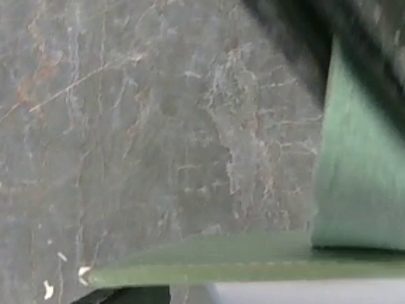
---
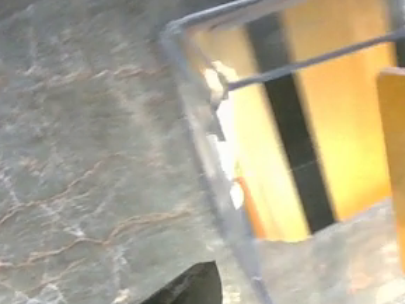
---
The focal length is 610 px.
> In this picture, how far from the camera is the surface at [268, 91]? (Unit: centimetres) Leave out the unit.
20.2
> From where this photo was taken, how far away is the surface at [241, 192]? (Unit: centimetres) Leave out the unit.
22.4
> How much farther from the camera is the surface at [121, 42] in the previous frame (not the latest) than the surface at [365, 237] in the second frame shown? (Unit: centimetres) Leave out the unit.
18.1
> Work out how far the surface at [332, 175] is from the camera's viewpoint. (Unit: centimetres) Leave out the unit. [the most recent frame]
22.2
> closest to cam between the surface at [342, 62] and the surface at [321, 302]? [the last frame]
surface at [342, 62]
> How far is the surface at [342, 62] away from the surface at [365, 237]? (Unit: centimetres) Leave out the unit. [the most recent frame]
9.0
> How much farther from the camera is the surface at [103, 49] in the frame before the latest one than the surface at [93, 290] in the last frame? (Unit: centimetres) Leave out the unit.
21.1
